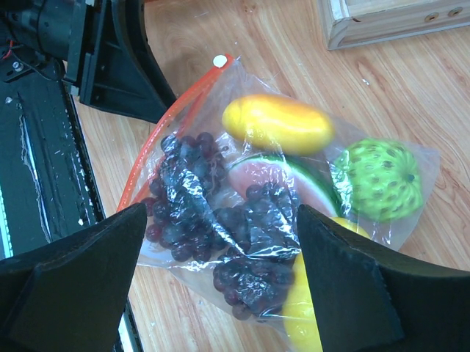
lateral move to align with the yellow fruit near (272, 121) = 4 cm right
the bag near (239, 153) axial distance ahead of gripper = 11 cm
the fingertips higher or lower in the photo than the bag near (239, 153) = lower
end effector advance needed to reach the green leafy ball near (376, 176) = 7 cm
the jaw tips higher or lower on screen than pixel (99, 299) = higher
